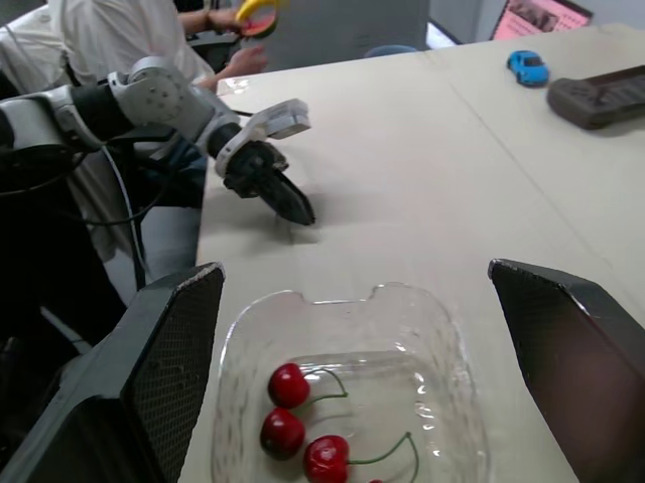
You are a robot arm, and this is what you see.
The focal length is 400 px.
Input: Please estimate how far the spot at pixel [161, 407] lies from the spot at pixel [33, 16]. (in centimeters) Roughly is fine. Tell me briefly.
Output: approx 107 cm
Input: Could you figure out which of the spot at pixel [433, 448] and the spot at pixel [620, 267] is farther away? Answer in a sentence.
Output: That's the spot at pixel [620, 267].
Input: Given the spot at pixel [161, 407] and the spot at pixel [170, 89], return the one closer to the camera. Tell me briefly.
Output: Going with the spot at pixel [161, 407].
Input: Does the spot at pixel [33, 16] lie beyond 200 cm of the camera? (Y/N)
Output: N
Input: From the camera, how far is the spot at pixel [19, 129], in centimeters? Roughly is fine. Tell me briefly.
Output: 35 cm.
Input: Range to the spot at pixel [445, 423], in centimeters? Roughly is fine. Tell me briefly.
Output: Close to 28 cm.
